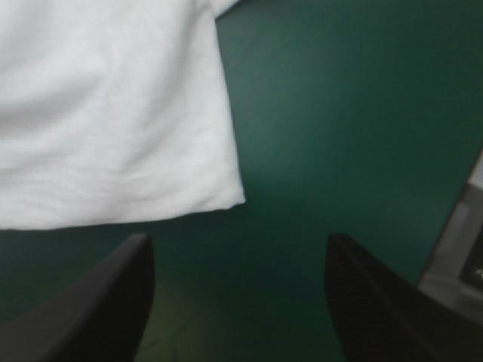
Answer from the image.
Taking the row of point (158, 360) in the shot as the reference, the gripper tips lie above it.
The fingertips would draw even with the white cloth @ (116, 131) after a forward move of 7.2 cm.
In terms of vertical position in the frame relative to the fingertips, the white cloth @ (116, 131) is further up.
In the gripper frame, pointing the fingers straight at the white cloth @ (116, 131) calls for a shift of 5.9 cm left and 2.2 cm up.
